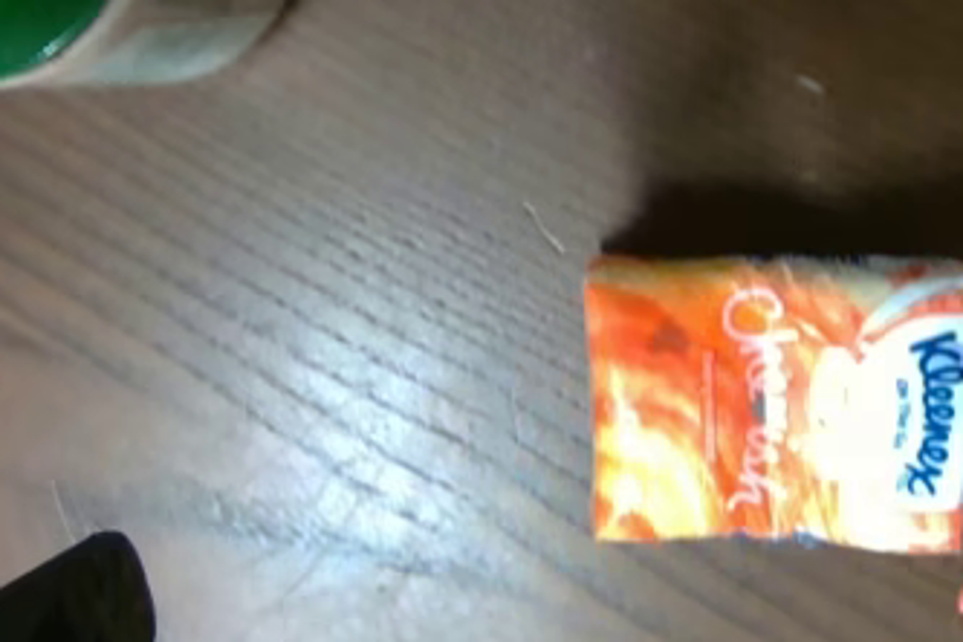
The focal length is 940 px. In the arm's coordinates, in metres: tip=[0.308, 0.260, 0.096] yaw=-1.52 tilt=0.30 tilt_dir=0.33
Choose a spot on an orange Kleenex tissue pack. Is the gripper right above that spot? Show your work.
Orange Kleenex tissue pack: pixel (790, 365)
Spot straight below the gripper: (636, 393)
Offset right in the image ≈ 0.028 m
Offset up in the image ≈ 0.005 m
Image right, in the arm's axes = (cos(yaw), sin(yaw)) = (cos(-1.52), sin(-1.52)) = (0.051, -0.999)
Image up, in the arm's axes = (-sin(yaw), cos(yaw)) = (0.999, 0.051)
Move = offset right · image right + offset up · image up = 0.028 · (0.051, -0.999) + 0.005 · (0.999, 0.051) = (0.006, -0.028) m
New position = tip + move = (0.308, 0.260) + (0.006, -0.028) = (0.314, 0.232) m
Length of the move = √(0.006² + (-0.028)²) = 0.029 m
Lined up (within 0.02 m)? 0.029 ≥ 0.02, so no
